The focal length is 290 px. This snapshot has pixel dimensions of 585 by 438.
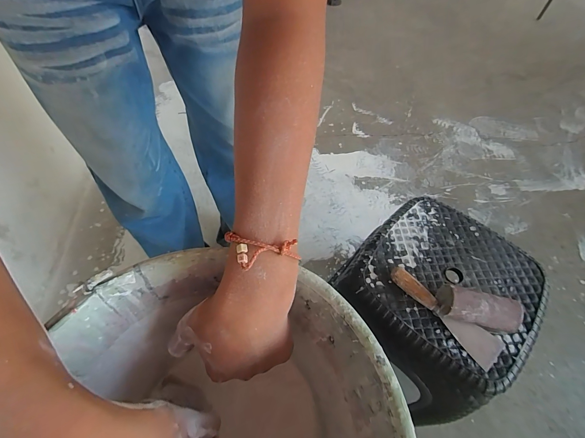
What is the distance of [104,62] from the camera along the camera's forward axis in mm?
401

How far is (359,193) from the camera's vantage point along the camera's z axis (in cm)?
111.9

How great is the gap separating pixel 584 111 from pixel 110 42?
83.82 inches

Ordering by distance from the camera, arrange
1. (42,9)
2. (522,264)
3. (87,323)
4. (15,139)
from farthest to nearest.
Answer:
(15,139), (522,264), (42,9), (87,323)

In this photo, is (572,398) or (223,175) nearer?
(223,175)

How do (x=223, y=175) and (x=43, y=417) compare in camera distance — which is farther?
(x=223, y=175)

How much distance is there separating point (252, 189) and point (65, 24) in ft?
1.15

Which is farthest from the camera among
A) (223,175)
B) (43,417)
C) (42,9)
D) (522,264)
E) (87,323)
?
(223,175)

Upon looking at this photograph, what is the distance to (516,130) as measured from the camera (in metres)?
1.31

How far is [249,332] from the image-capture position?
207mm

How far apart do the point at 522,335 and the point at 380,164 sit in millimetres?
868

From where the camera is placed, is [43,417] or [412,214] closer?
[43,417]

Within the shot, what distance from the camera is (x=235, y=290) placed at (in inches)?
8.03

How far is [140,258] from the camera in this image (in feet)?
3.16

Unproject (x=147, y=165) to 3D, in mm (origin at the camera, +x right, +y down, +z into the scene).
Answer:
(-269, -100, 537)

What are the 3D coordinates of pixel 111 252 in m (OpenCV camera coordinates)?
(-0.587, 0.108, 0.936)

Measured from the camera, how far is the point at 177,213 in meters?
0.68

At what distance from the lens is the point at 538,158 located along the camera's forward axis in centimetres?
124.1

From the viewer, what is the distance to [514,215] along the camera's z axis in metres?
1.05

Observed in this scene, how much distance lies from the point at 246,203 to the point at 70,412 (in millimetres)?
163

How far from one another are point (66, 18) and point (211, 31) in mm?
176

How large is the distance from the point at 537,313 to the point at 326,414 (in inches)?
14.17

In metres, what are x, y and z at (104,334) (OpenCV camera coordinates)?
(-0.163, 0.100, 0.250)
